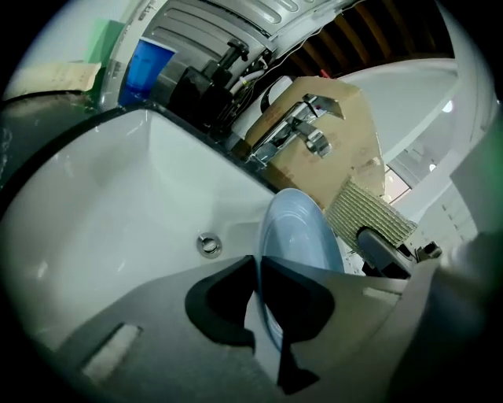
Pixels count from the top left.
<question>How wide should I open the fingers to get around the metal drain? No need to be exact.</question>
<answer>approx. 6 cm</answer>
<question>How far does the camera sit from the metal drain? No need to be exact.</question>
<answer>approx. 24 cm</answer>
